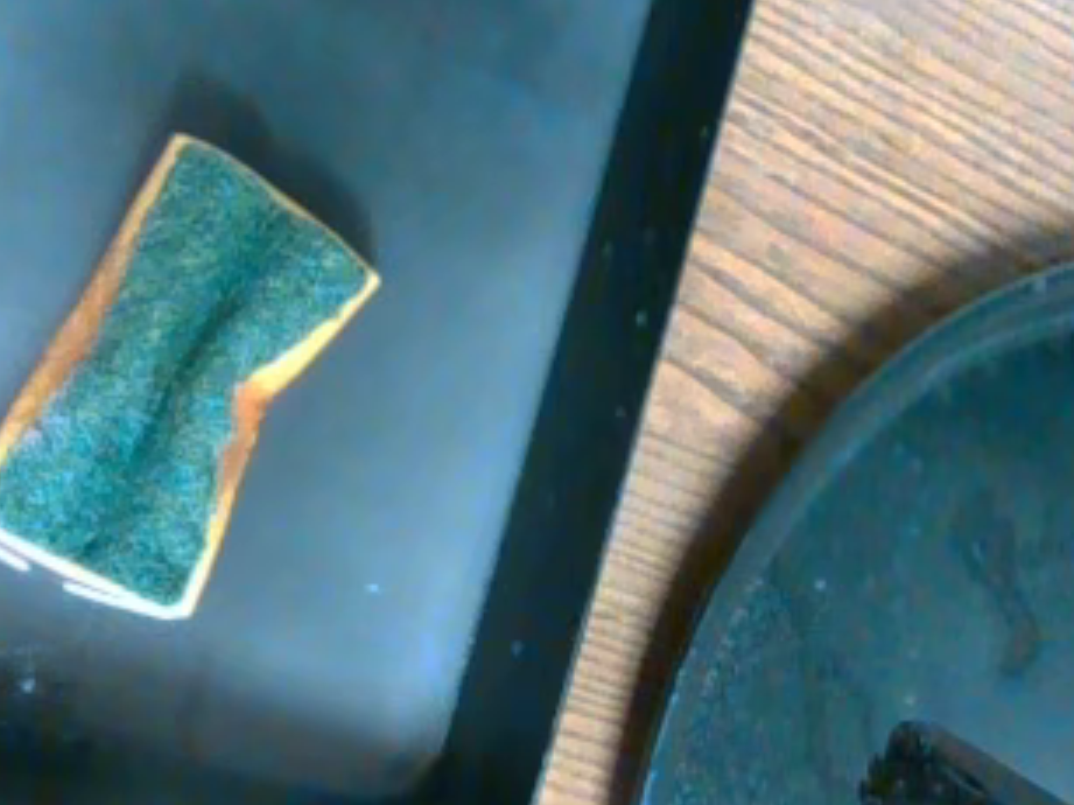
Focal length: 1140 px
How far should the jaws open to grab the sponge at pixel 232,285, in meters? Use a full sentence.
In reality, the sponge at pixel 232,285 is 0.047 meters wide.

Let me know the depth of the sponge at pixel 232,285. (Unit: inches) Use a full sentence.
The estimated depth of the sponge at pixel 232,285 from the camera is 9.3 inches.

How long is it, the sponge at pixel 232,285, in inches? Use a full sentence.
Lengthwise, the sponge at pixel 232,285 comes in at around 3.5 inches.

